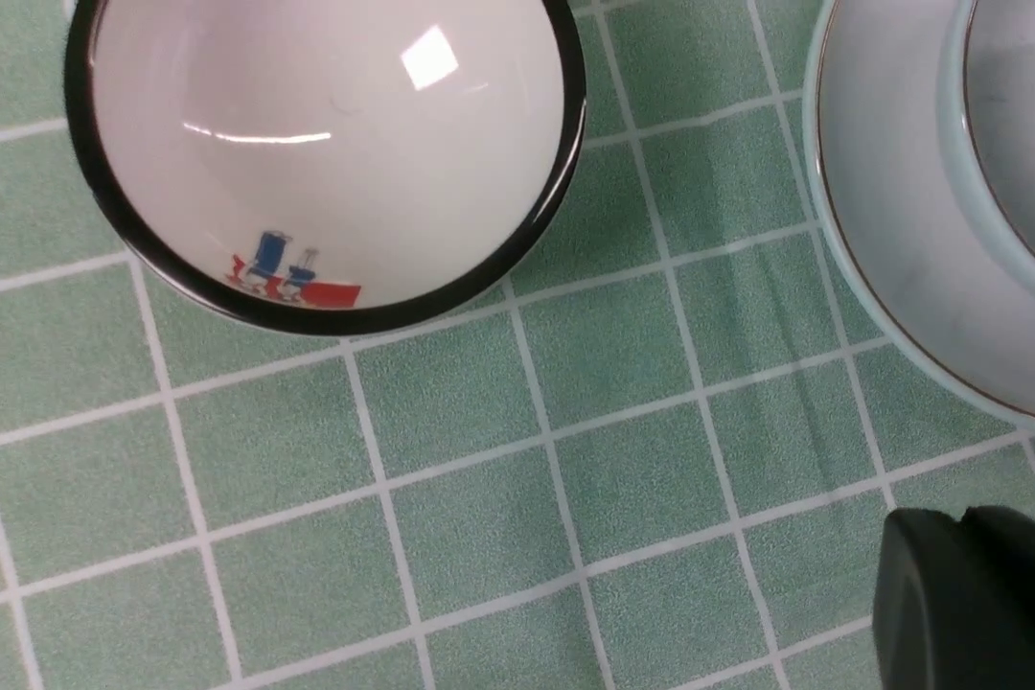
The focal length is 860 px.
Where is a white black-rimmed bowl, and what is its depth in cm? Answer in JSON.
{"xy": [315, 143], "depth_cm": 22.3}
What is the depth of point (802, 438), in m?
0.26
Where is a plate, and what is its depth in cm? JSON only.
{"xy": [892, 315], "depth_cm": 24.7}
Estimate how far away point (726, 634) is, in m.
0.25
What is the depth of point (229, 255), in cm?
19.9
